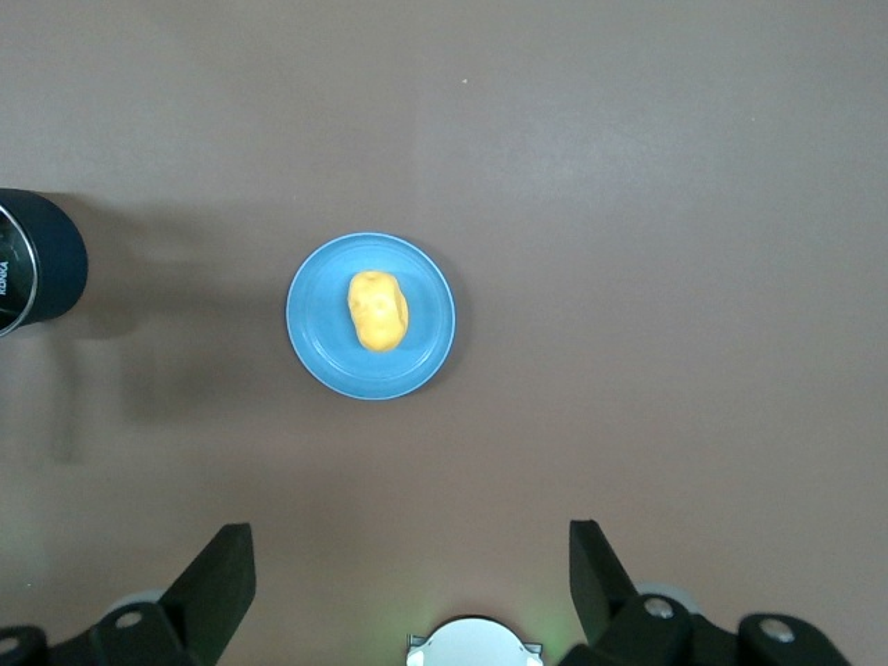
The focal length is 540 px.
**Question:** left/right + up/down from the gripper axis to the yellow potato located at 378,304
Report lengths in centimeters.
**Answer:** Shift 6.1 cm to the left and 4.3 cm up.

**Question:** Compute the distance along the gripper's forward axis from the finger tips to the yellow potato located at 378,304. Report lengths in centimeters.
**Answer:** 43.5 cm more.

